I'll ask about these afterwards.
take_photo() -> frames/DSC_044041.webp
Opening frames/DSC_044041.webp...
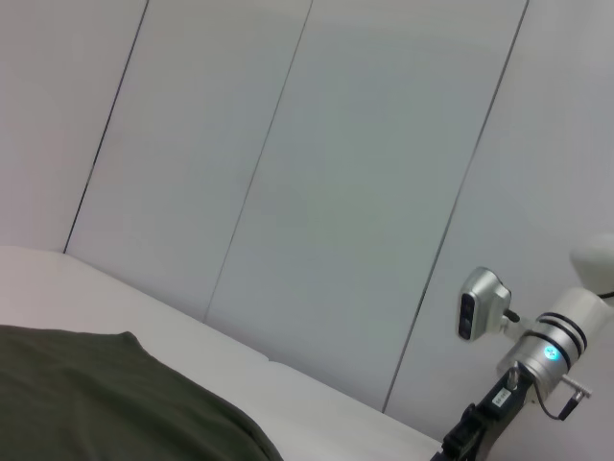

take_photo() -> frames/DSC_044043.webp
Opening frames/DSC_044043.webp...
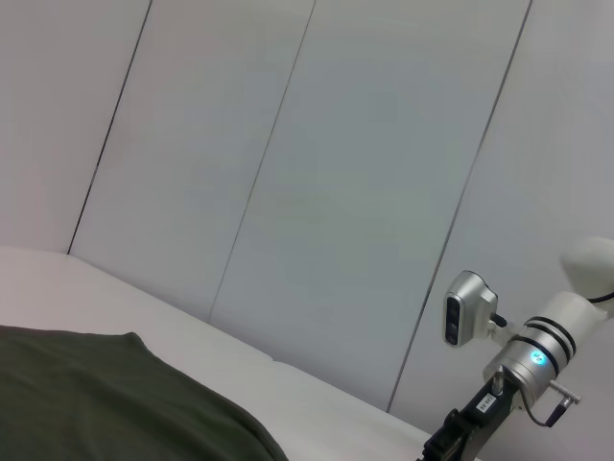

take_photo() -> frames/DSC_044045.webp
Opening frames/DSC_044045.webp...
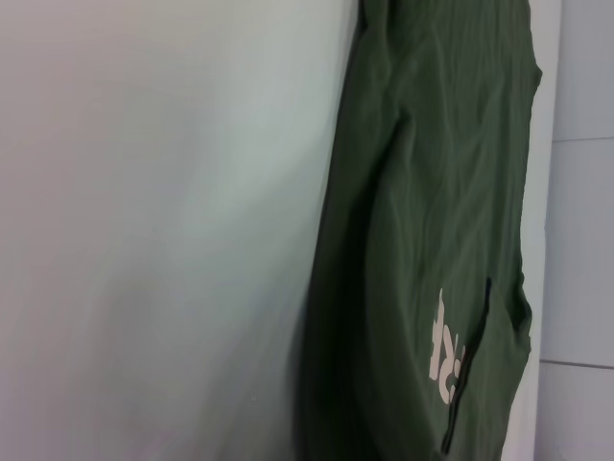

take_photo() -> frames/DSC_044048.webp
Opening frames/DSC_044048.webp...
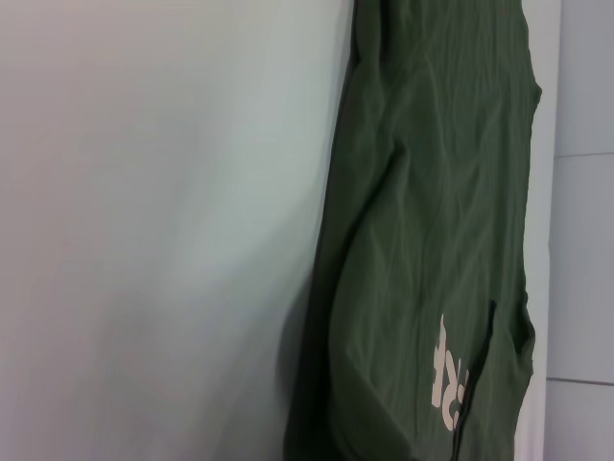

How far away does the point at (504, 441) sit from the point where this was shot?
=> 48.6 centimetres
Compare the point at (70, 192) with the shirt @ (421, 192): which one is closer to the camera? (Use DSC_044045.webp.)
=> the point at (70, 192)
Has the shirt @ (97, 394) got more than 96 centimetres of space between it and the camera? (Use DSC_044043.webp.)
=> no
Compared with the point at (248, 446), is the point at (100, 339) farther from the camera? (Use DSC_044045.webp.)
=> no
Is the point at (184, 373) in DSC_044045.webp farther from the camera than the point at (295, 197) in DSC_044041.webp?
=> no
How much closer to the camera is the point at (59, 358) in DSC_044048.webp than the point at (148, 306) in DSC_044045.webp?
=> 2.1 centimetres
